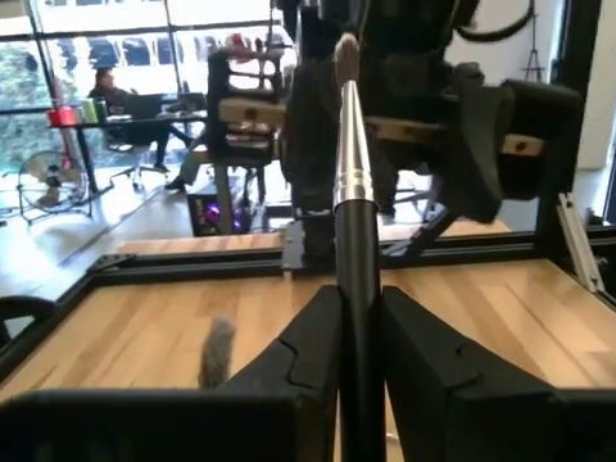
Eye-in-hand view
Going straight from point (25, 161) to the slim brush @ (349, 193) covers 4.57 meters.
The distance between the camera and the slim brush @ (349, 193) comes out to 0.11 meters.
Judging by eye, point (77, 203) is 3.86 meters from the camera.
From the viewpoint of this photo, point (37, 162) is 3.83 meters away.
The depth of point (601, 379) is 0.39 meters.
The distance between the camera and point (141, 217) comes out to 3.64 meters.
